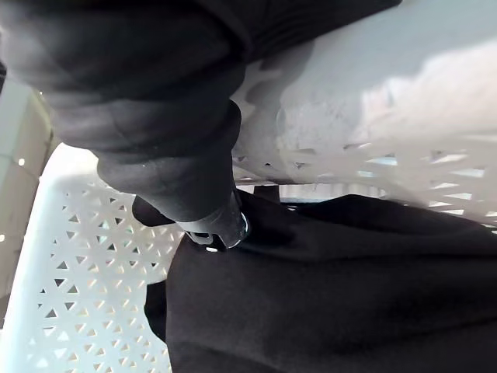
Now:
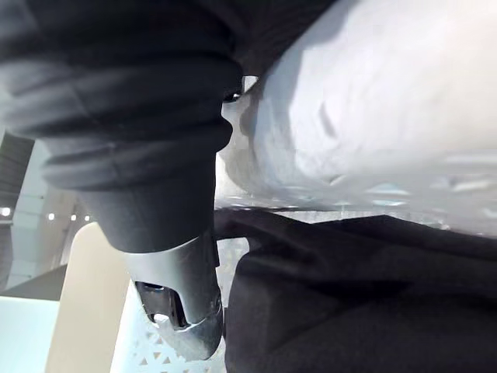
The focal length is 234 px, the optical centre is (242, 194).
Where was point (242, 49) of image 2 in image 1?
on the gripper
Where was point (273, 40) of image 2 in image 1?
on the gripper
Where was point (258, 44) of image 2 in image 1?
on the gripper
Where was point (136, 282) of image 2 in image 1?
on the gripper
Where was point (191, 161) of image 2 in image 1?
on the gripper
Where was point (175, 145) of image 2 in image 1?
on the gripper
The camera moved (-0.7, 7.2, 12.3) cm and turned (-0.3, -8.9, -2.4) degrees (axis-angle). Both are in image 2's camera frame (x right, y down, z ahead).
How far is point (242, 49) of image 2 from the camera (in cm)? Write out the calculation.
Match in image 1: it moves with the camera, so can't triangulate
Depth: about 6.6 cm
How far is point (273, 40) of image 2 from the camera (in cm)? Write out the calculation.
Match in image 1: it moves with the camera, so can't triangulate
Depth: about 6.5 cm
